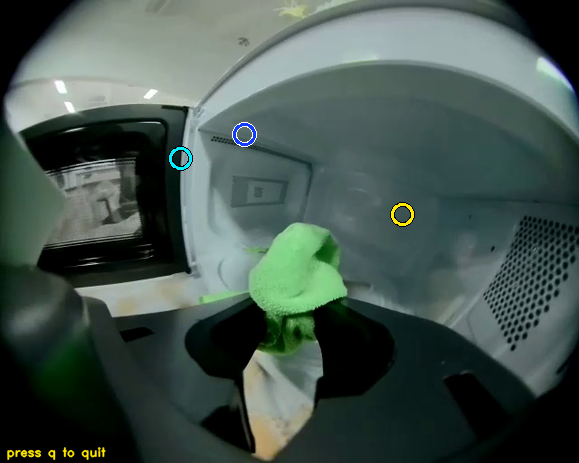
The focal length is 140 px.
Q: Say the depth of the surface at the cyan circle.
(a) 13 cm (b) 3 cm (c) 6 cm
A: a
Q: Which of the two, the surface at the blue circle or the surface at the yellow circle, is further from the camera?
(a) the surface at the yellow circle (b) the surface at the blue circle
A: a
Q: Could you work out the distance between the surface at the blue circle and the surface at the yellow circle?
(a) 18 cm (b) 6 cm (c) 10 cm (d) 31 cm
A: d
